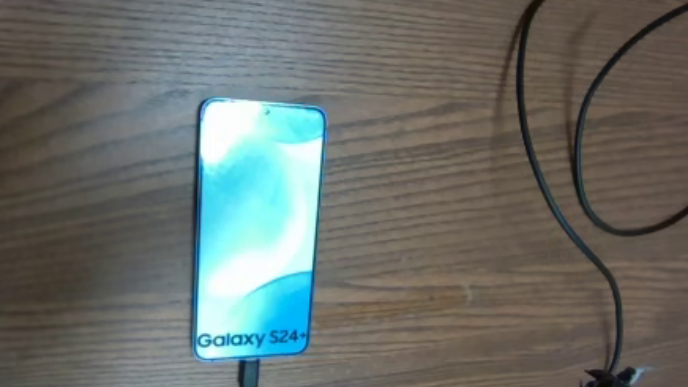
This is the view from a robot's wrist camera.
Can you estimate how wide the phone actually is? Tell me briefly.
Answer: Side to side, the width of the phone is about 7.5 centimetres.
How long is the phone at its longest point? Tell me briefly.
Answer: Based on the photo, the length of the phone is estimated at 15.6 centimetres.
